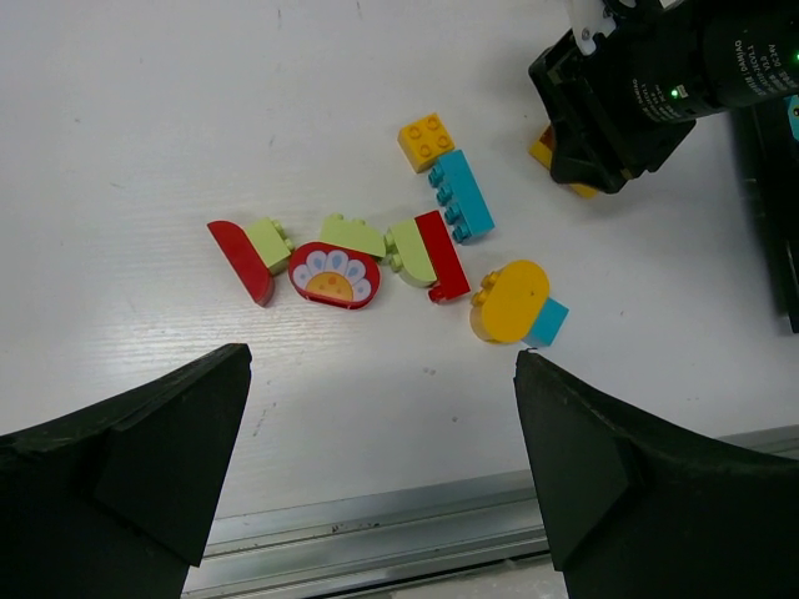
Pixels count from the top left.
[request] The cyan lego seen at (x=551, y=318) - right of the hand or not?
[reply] yes
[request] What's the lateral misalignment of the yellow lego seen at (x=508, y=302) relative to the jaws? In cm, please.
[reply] right: 8 cm
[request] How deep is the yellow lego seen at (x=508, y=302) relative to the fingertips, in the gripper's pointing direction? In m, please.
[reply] 0.14 m
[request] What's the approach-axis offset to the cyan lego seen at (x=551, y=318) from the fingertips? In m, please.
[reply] 0.14 m
